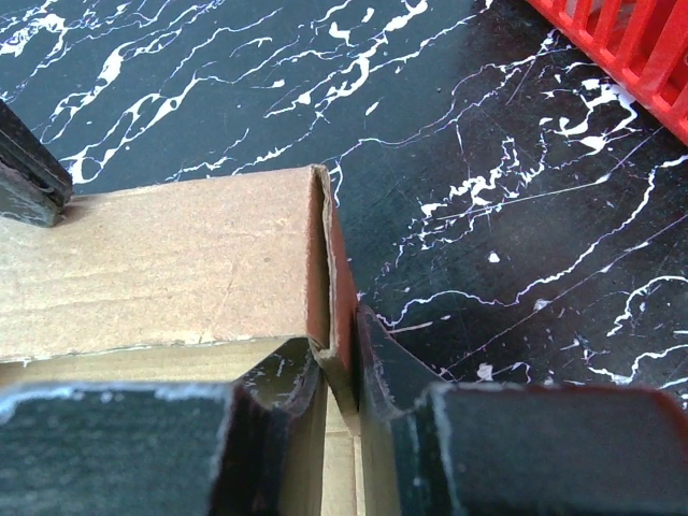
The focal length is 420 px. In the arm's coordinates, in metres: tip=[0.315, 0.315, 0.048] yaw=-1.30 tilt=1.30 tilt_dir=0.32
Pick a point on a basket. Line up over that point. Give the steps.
Basket: pixel (636, 38)
Going straight down, the gripper lands at: (343, 317)
Offset right in the image ≈ 0.120 m
Offset up in the image ≈ 0.103 m
Image right, in the arm's axes = (cos(yaw), sin(yaw)) = (cos(-1.30), sin(-1.30)) = (0.267, -0.964)
Image up, in the arm's axes = (-sin(yaw), cos(yaw)) = (0.964, 0.267)
Move = offset right · image right + offset up · image up = 0.120 · (0.267, -0.964) + 0.103 · (0.964, 0.267) = (0.131, -0.088) m
Target = tip + move = (0.315, 0.315) + (0.131, -0.088) = (0.446, 0.227) m
Length of the move = √(0.131² + (-0.088)²) = 0.158 m
Lined up already (within 0.02 m)? 0.158 ≥ 0.02, so no
